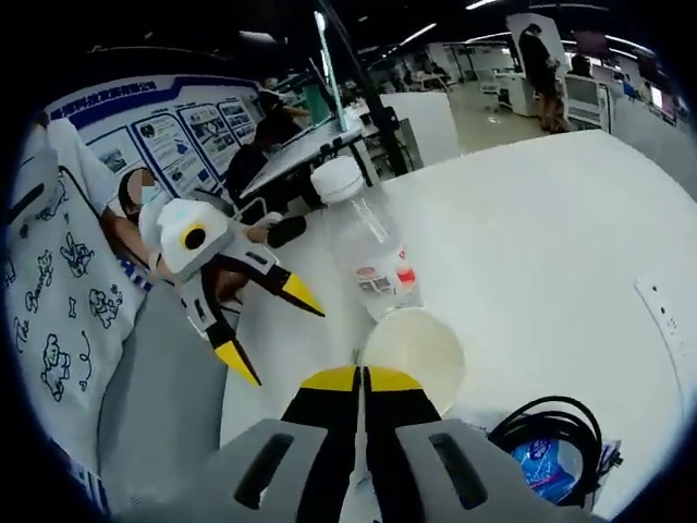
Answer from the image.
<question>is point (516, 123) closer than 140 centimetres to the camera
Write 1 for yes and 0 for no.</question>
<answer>0</answer>
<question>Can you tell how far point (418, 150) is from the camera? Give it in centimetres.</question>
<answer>173.8 centimetres</answer>
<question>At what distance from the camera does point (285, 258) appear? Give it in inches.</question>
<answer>17.1 inches</answer>
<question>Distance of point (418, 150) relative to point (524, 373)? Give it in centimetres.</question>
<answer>194.3 centimetres</answer>
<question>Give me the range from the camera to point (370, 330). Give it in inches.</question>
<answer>10.0 inches</answer>
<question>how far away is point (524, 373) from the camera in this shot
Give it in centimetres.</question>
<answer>15.2 centimetres</answer>
